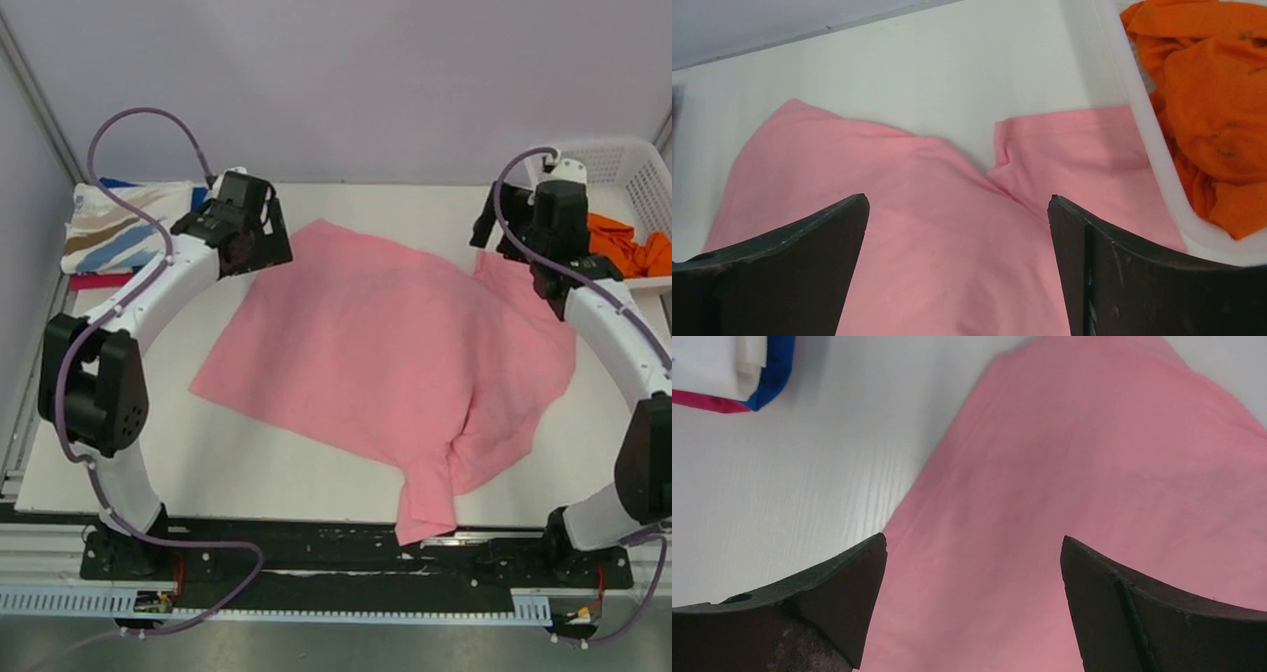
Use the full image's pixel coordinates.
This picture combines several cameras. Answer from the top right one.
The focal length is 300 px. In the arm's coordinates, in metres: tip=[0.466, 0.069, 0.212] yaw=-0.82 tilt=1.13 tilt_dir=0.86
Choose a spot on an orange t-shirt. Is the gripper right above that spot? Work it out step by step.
Orange t-shirt: at (1212, 91)
Spot straight below the gripper: (1004, 222)
Offset right in the picture ≈ 0.183 m
Offset up in the picture ≈ 0.098 m
Picture right, in the arm's axes = (cos(yaw), sin(yaw)) = (cos(-0.82), sin(-0.82)) = (0.682, -0.731)
Picture up, in the arm's axes = (-sin(yaw), cos(yaw)) = (0.731, 0.682)
Move = offset right * picture right + offset up * picture up = 0.183 * (0.682, -0.731) + 0.098 * (0.731, 0.682) = (0.196, -0.067) m
New position = tip + move = (0.466, 0.069) + (0.196, -0.067) = (0.662, 0.002) m
Length of the move = sqrt(0.196^2 + (-0.067)^2) = 0.207 m
Lined up (within 0.02 m)? 0.207 >= 0.02, so no
